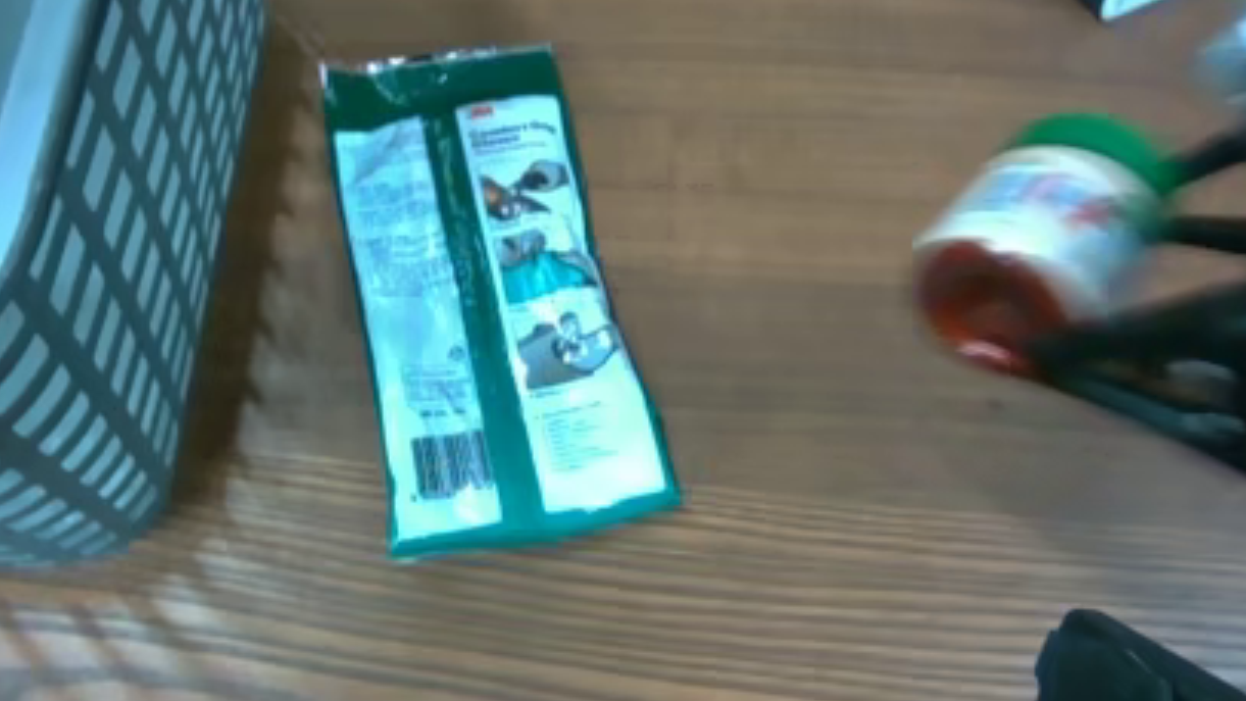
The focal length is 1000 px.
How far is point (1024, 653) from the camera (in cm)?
45.5
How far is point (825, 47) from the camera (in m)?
0.615
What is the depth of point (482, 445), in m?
0.476
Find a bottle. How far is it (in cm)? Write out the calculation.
Location: (1033, 246)
Opposite edges: (950, 345), (1143, 136)
Size in the image = √((1143 - 950)² + (345 - 136)²) = 284 px
Real size ≈ 10.0 cm
Distance = focal length · real size / size in the image = 1000 · 10.0 / 284 = 35.2 cm
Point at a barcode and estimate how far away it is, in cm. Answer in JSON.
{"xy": [448, 457], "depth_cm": 47.2}
